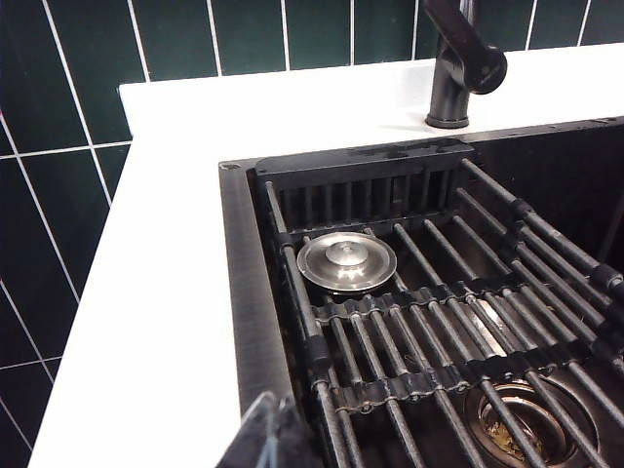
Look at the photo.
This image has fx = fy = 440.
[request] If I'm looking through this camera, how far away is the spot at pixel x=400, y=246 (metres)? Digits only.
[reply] 0.442
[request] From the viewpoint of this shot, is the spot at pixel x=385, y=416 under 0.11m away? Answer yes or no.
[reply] No.
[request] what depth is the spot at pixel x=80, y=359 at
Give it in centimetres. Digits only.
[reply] 22.6
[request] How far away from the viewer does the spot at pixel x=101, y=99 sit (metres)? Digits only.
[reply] 0.481
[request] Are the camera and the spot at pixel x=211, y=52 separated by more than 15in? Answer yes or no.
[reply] Yes.
